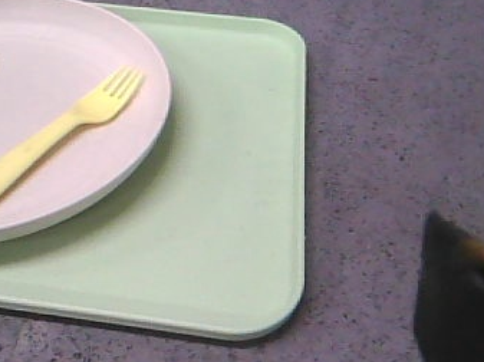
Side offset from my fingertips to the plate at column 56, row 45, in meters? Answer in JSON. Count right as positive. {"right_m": -0.086}
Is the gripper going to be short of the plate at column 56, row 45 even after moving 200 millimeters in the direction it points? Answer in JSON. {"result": true}
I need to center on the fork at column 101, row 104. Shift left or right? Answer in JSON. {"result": "left"}
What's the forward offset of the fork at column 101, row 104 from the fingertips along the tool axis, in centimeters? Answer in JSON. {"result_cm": 31.3}
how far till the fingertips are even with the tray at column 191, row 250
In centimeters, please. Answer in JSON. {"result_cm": 21.0}
